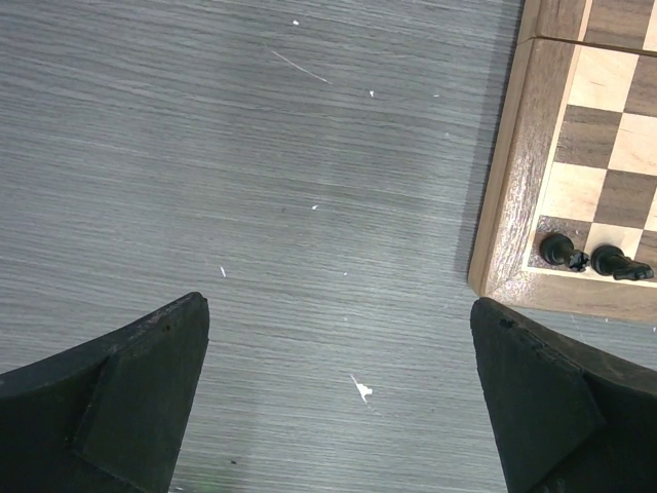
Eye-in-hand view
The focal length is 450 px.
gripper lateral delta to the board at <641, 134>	Right 16 cm
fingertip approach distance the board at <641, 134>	11 cm
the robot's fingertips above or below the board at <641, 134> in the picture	Below
